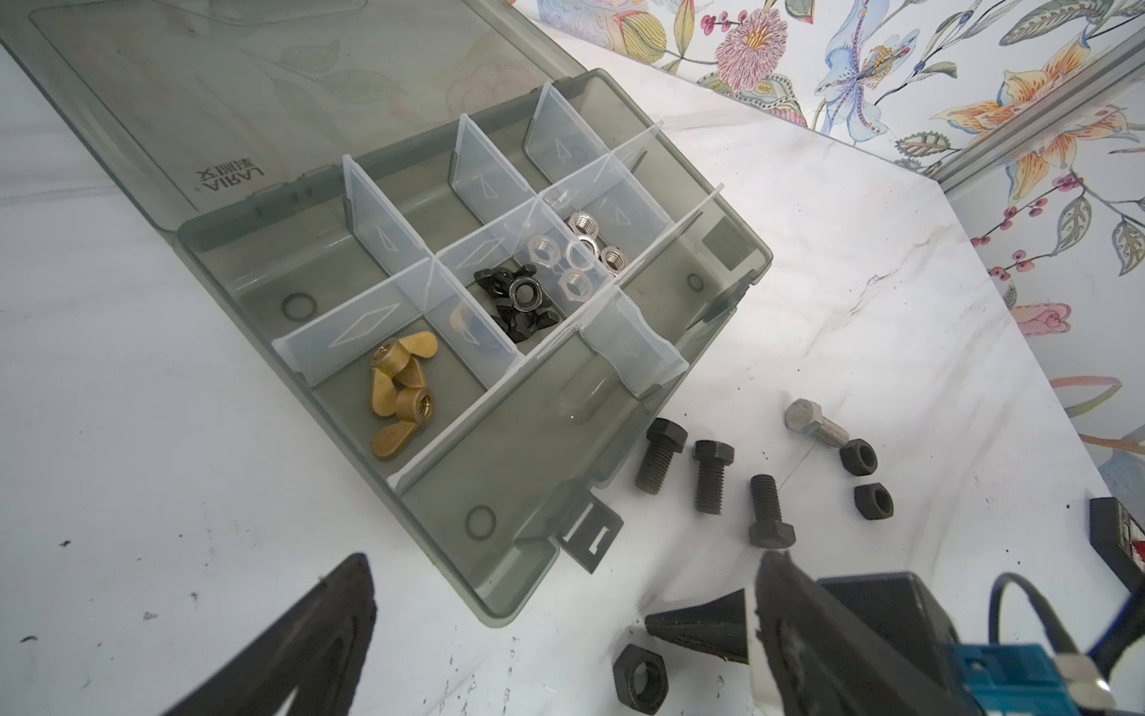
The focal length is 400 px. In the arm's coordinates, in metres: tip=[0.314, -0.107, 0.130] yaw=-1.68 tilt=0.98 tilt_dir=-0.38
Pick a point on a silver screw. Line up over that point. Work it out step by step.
Silver screw: at (805, 419)
Going straight down, the gripper lands at: (471, 571)
Gap right in the picture ~ 0.238 m
Gap up in the picture ~ 0.092 m
Picture right, in the arm's axes = (cos(yaw), sin(yaw)) = (cos(-1.68), sin(-1.68)) = (-0.109, -0.994)
Picture up, in the arm's axes = (-sin(yaw), cos(yaw)) = (0.994, -0.109)
Move = gap right * picture right + gap up * picture up = 0.238 * (-0.109, -0.994) + 0.092 * (0.994, -0.109) = (0.066, -0.247) m
Goal = tip + move = (0.314, -0.107) + (0.066, -0.247) = (0.380, -0.354) m
Distance to move = sqrt(0.066**2 + (-0.247)**2) = 0.256 m
Lined up to begin with (within 0.02 m)? 0.256 >= 0.02, so no
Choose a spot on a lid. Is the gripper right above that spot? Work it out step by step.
Lid: at (212, 98)
Going straight down, the gripper lands at: (471, 571)
Gap right in the picture ~ -0.173 m
Gap up in the picture ~ 0.231 m
Picture right, in the arm's axes = (cos(yaw), sin(yaw)) = (cos(-1.68), sin(-1.68)) = (-0.109, -0.994)
Picture up, in the arm's axes = (-sin(yaw), cos(yaw)) = (0.994, -0.109)
Move = gap right * picture right + gap up * picture up = -0.173 * (-0.109, -0.994) + 0.231 * (0.994, -0.109) = (0.248, 0.147) m
Goal = tip + move = (0.314, -0.107) + (0.248, 0.147) = (0.562, 0.040) m
Distance to move = sqrt(0.248**2 + 0.147**2) = 0.288 m
Lined up (within 0.02 m)? 0.288 >= 0.02, so no
